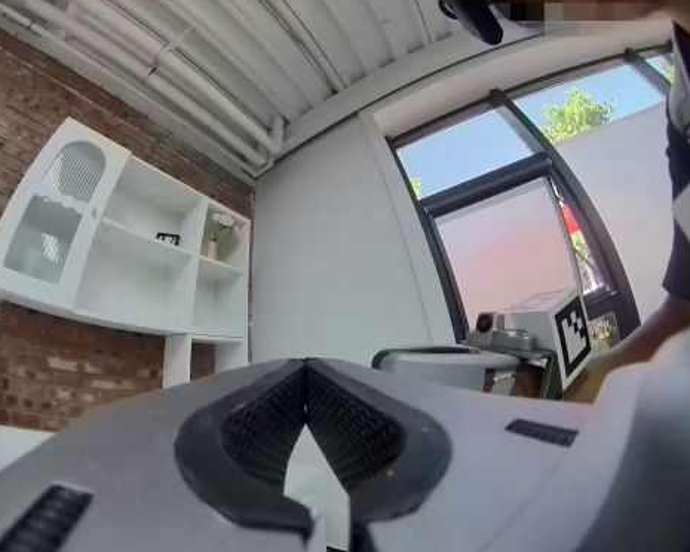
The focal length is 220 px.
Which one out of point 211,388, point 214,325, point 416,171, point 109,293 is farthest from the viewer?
point 416,171

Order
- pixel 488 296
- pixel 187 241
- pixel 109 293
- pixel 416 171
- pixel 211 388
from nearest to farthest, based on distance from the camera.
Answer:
pixel 211 388 → pixel 109 293 → pixel 187 241 → pixel 488 296 → pixel 416 171

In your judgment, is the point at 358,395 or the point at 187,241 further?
the point at 187,241

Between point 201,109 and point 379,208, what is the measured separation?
1.321 meters

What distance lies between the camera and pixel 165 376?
2.512 feet

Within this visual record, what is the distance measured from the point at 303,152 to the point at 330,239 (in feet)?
3.062

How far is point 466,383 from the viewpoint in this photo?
14.9 centimetres

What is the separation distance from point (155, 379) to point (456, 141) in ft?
8.124

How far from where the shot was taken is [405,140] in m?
1.683

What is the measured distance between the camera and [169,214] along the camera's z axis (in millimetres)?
970

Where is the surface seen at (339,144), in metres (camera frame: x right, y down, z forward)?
(-0.020, -0.997, 1.530)

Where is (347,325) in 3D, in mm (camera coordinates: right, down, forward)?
(18, 260, 1182)

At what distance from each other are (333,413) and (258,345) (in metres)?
1.475

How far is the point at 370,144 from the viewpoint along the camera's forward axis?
4.603ft

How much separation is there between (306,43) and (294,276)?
5.490 feet

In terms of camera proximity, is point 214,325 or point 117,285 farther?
point 214,325

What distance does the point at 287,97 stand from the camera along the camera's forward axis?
1.443 m

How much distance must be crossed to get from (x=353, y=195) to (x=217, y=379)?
4.589ft

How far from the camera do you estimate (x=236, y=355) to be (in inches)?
38.64

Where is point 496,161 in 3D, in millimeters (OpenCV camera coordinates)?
(1128, -780, 1378)

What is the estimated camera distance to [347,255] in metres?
1.280

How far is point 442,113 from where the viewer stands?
1.568m
